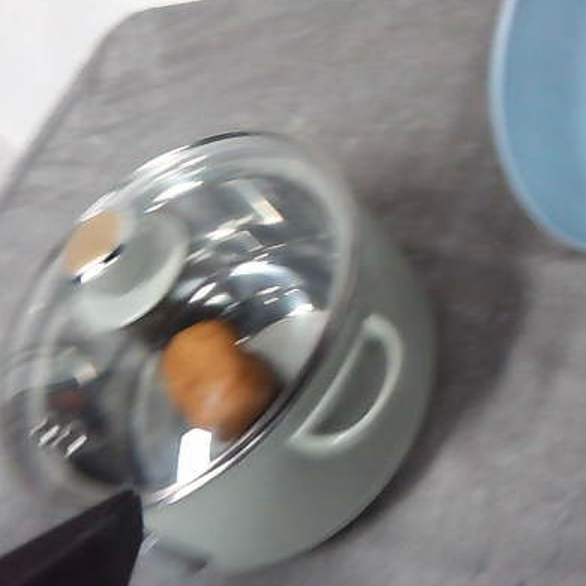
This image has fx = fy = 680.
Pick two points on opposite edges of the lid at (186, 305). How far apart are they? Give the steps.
Physical size ≈ 23.1 cm
Endpoints: (65, 487), (294, 144)
Apparent size = sqrt((294 - 65)^2 + (487 - 144)^2) = 412 px
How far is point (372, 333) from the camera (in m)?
0.337
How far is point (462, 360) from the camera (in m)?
0.445
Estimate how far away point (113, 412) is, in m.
0.439
